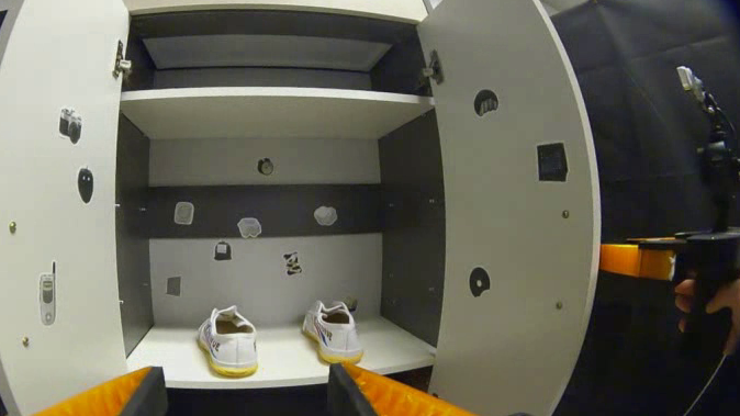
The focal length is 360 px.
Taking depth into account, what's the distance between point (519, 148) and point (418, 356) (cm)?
36.2 centimeters.

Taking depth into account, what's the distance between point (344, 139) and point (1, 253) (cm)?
68.4 centimeters.

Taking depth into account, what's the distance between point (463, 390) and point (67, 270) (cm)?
52.2 centimeters.

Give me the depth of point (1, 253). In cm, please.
13.2 centimeters.

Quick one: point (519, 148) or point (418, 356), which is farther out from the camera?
Point (418, 356).

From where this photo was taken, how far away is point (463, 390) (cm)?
43.3 centimeters.

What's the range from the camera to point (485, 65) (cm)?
41.4 centimeters.

